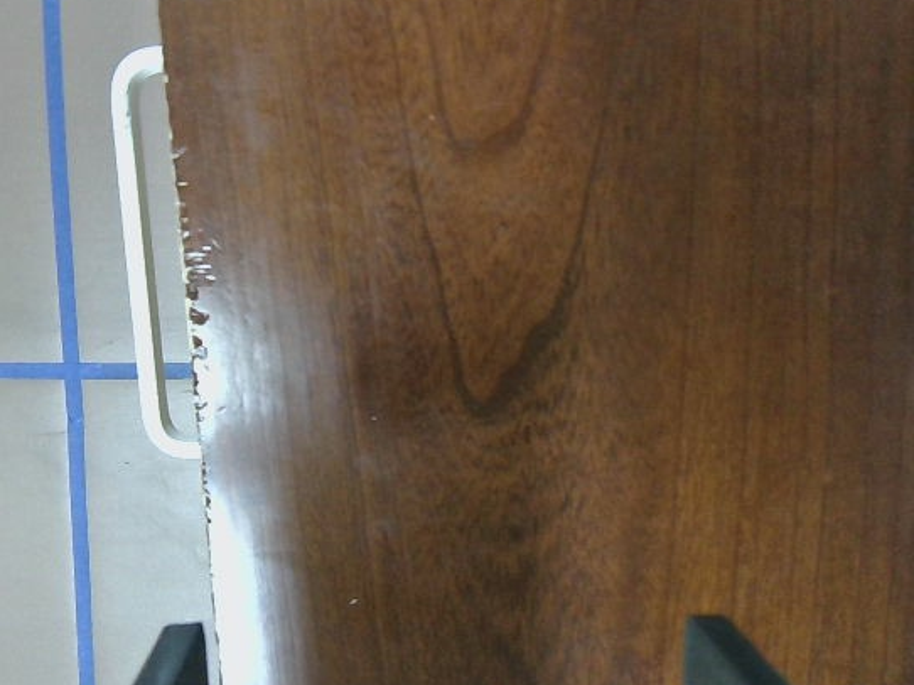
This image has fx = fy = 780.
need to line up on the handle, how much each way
left: 0.107m, up: 0.155m

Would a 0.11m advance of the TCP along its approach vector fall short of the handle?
yes

